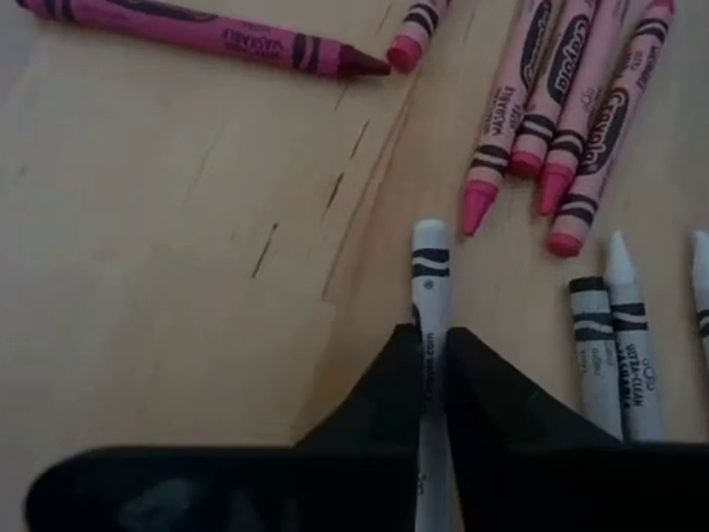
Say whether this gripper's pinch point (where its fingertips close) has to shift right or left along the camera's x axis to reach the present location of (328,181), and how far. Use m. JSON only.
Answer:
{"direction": "left", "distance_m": 0.024}

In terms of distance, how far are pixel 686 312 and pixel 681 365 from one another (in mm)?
14

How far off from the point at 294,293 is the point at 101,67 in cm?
7.2

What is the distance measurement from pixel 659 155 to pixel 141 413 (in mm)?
143

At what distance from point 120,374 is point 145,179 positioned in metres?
0.044

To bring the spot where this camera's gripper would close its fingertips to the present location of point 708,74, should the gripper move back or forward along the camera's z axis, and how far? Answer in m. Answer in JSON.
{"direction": "forward", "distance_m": 0.021}

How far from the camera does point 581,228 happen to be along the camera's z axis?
11.1cm

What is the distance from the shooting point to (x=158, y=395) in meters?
0.105

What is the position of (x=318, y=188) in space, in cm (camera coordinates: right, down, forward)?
(-0.8, -1.9, 11.6)

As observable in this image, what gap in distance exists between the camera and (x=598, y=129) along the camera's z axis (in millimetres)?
118

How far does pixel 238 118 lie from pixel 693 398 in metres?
0.131

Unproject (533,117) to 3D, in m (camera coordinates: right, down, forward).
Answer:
(0.045, -0.037, 0.116)

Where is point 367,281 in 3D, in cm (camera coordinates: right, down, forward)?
(0.3, 0.4, 11.1)

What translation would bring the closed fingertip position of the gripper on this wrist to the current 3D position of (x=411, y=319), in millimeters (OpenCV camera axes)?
(-5, -8, 1)

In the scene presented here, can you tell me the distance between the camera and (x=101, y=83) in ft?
0.387

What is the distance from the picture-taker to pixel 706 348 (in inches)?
4.38

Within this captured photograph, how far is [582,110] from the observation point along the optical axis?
11.7 centimetres

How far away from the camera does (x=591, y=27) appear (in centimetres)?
12.2

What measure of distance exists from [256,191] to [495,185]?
57 mm

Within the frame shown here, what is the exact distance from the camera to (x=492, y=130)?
11.5cm

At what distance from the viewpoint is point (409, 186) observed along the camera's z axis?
0.116 meters

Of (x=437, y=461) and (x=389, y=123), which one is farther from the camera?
(x=389, y=123)

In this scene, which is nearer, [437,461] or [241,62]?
[437,461]

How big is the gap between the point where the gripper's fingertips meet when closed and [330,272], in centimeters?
3.0
